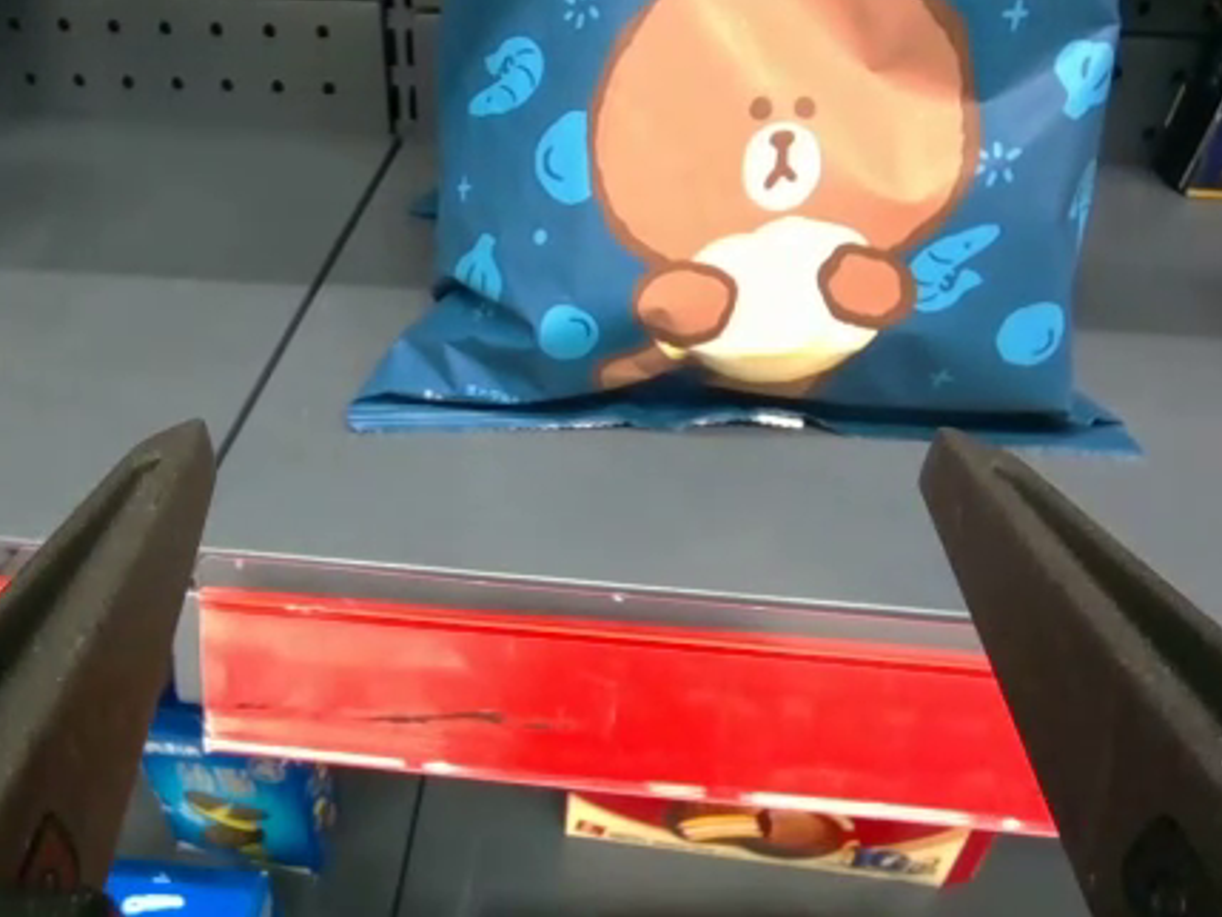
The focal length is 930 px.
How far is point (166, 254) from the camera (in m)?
0.340
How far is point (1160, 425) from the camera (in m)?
0.252
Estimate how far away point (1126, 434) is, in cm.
24.5
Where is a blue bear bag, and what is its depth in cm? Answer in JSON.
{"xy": [770, 183], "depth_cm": 20.6}
